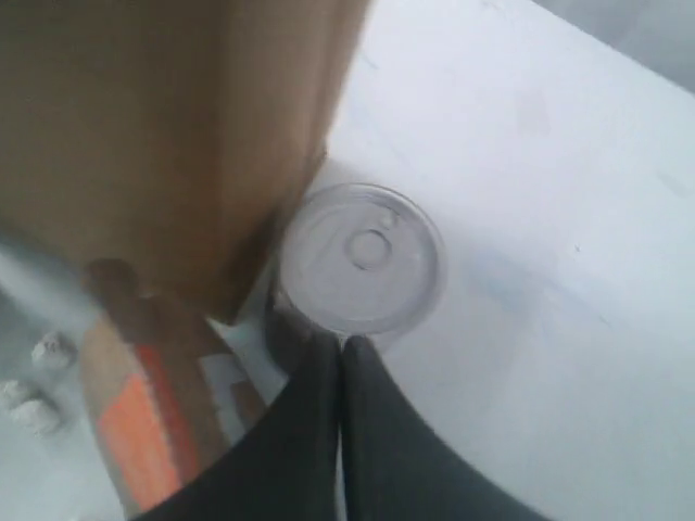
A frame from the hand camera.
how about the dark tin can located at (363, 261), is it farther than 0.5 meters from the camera No
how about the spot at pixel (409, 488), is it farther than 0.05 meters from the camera Yes
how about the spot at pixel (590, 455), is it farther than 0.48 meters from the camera No
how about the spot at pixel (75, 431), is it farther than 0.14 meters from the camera Yes
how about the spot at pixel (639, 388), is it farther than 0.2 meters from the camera Yes
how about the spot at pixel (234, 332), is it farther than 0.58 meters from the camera No
